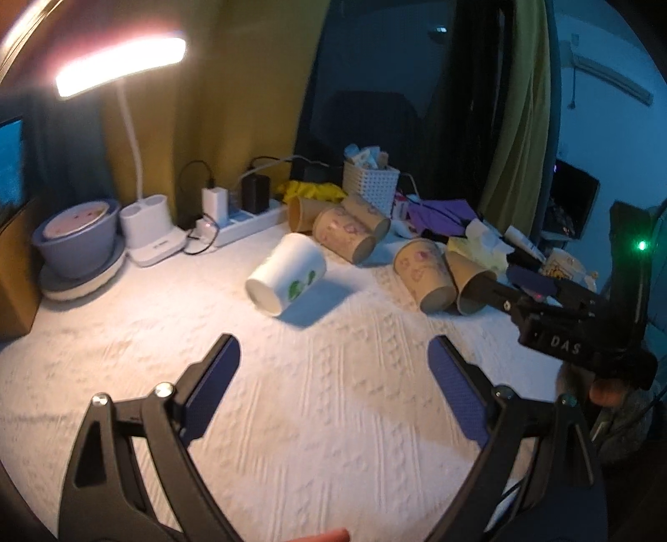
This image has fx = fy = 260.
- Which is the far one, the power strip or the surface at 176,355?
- The power strip
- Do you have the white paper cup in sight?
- Yes
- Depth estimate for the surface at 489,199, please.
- Approx. 976mm
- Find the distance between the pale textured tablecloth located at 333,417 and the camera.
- Approx. 194mm
